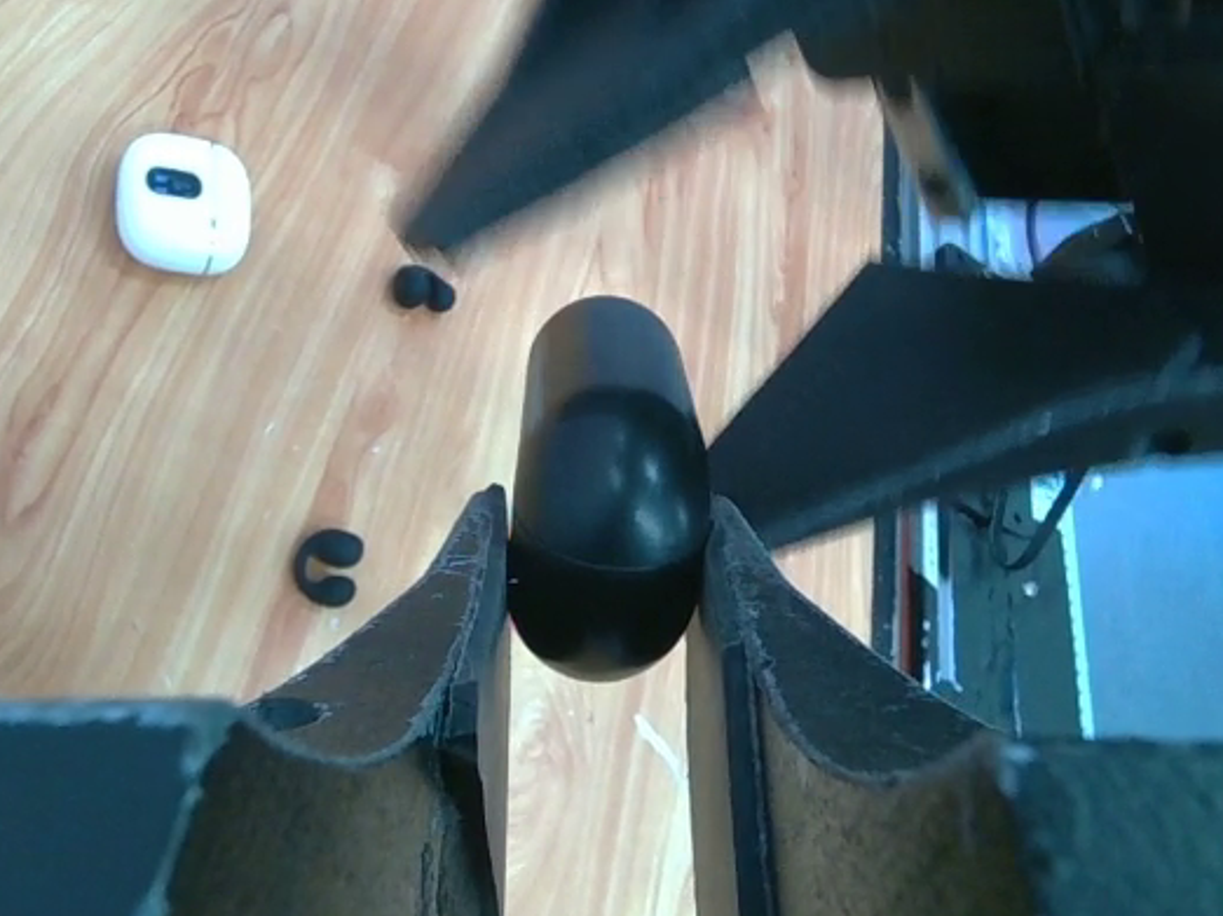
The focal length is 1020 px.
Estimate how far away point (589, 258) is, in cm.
49.3
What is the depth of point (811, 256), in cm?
59.7
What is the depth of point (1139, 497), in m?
0.688
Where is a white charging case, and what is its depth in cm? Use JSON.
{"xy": [183, 179], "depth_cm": 36.1}
